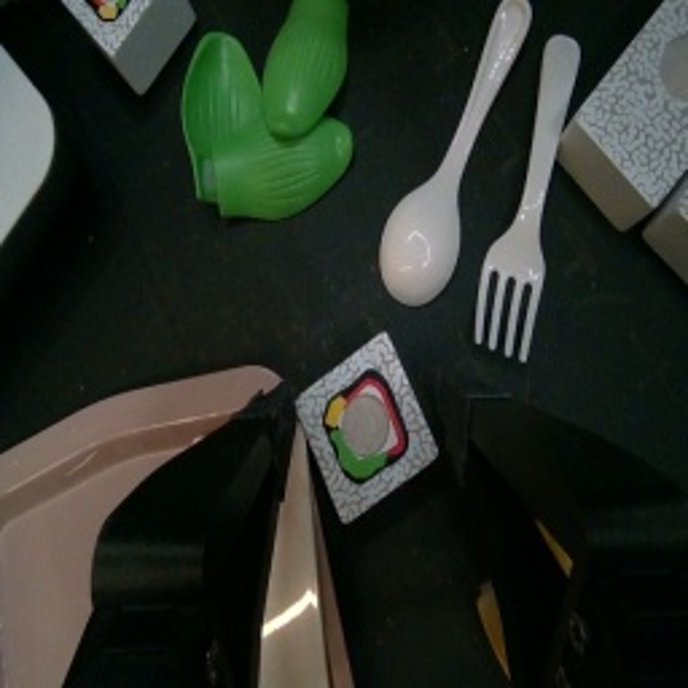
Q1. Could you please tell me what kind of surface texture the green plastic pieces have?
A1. Lengthwise ridges or grooves

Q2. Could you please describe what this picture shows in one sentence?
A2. A black gripper is positioned around a small patterned block on a dark surface, with a pale pink tray, green plastic pieces, a white spoon, a white fork and other patterned blocks nearby.

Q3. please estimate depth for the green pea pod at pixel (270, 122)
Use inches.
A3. 6.6

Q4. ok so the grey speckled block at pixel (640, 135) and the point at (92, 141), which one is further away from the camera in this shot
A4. point at (92, 141)

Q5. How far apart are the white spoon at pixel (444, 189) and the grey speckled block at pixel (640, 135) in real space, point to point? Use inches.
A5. 2.6

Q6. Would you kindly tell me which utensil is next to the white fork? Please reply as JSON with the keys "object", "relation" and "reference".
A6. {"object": "white spoon", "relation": "next to", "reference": "white fork"}

